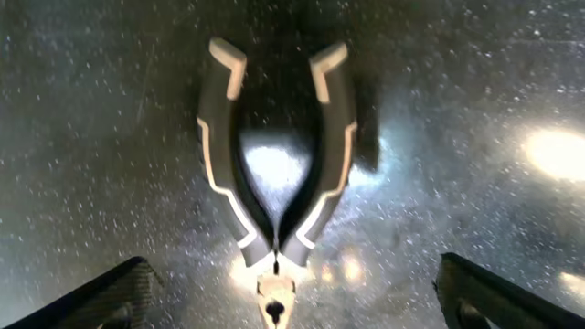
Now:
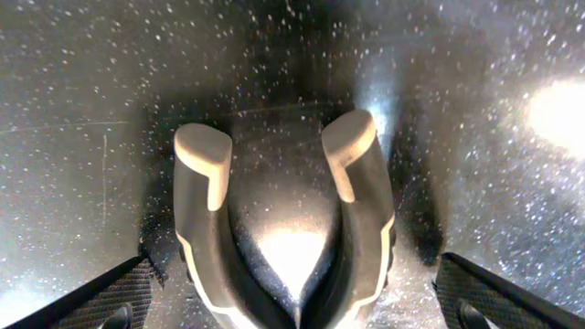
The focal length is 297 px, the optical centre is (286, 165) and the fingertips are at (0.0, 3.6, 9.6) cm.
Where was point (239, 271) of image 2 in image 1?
[236, 167]
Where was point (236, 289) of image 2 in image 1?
[234, 178]
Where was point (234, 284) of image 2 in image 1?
[233, 174]
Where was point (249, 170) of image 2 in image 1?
[255, 86]
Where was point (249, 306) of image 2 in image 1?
[242, 197]
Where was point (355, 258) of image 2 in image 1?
[326, 153]
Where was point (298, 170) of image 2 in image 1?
[291, 91]
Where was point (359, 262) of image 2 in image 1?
[329, 155]
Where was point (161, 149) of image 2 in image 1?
[193, 62]
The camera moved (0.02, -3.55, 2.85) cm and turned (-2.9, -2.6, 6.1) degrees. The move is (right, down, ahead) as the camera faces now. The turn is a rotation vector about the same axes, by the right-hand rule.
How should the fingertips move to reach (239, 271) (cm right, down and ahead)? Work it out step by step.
Same point in image 1: (236, 167)
Lens distortion: small
Without the rotation = (236, 167) rotated by (2.9, 2.6, -6.1) degrees = (249, 157)
Disparity in y = 157 − 271 = -114 px
Pixels from centre = 157 − 165 = -8 px
Depth = (focal length × move down − pixels from centre × move ahead) ÷ disparity = (297 × (-3.55) − (-8) × 2.85) ÷ (-114) = (-1054.35 − (-22.8)) ÷ (-114) = -1031.55 ÷ (-114) = 9.0 cm
Right of the camera = (x − centre x) × depth ÷ focal length = (239 − 286) × 9.0 ÷ 297 = -1.4 cm
Down from the camera = (y − centre y) × depth ÷ focal length = (271 − 165) × 9.0 ÷ 297 = 3.2 cm
Offset = (right, down, depth) − fingertips = (-1.4, 3.2, 9.0) − (0.0, 3.6, 9.6) = (-1.4, -0.4, -0.6) cm
Between the fingers? yes
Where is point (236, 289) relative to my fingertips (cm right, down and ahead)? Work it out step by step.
Same point in image 1: (234, 178)
Lens distortion: small
Without the rotation = (234, 178) rotated by (2.9, 2.6, -6.1) degrees = (249, 168)
Disparity in y = 168 − 289 = -121 px
Pixels from centre = 168 − 165 = 3 px
Depth = (focal length × move down − pixels from centre × move ahead) ÷ disparity = (297 × (-3.55) − 3 × 2.85) ÷ (-121) = (-1054.35 − 8.55) ÷ (-121) = -1062.9 ÷ (-121) = 8.8 cm
Right of the camera = (x − centre x) × depth ÷ focal length = (236 − 286) × 8.8 ÷ 297 = -1.5 cm
Down from the camera = (y − centre y) × depth ÷ focal length = (289 − 165) × 8.8 ÷ 297 = 3.7 cm
Offset = (right, down, depth) − fingertips = (-1.5, 3.7, 8.8) − (0.0, 3.6, 9.6) = (-1.5, 0.1, -0.8) cm
Between the fingers? yes
